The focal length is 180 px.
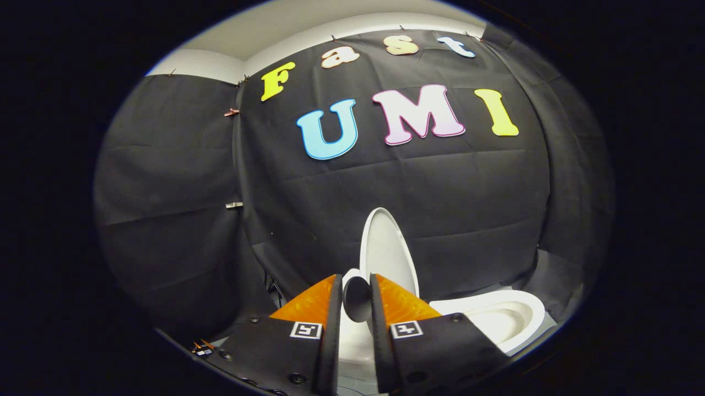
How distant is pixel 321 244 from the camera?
0.832m

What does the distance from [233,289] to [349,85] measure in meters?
1.394

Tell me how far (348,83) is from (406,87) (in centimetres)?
27.7

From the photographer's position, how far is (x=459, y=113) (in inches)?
22.88

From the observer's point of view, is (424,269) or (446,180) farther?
(424,269)

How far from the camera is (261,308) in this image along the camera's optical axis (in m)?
0.862

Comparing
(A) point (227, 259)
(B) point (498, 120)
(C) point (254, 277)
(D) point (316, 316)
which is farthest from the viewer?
(C) point (254, 277)

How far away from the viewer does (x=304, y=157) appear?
780 millimetres

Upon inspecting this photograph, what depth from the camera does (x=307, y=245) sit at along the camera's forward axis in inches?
33.62

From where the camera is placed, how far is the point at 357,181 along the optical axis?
730 millimetres

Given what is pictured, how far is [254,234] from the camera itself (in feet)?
2.957

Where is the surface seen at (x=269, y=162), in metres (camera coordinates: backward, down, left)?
(-0.830, -0.253, 0.458)

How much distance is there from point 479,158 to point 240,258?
4.334ft

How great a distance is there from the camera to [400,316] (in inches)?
3.21

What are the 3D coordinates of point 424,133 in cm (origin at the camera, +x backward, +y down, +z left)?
(-62.9, -32.7, -26.6)

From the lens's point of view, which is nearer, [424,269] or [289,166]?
[424,269]

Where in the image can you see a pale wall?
[292,45]

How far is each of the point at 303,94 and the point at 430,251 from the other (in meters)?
1.062
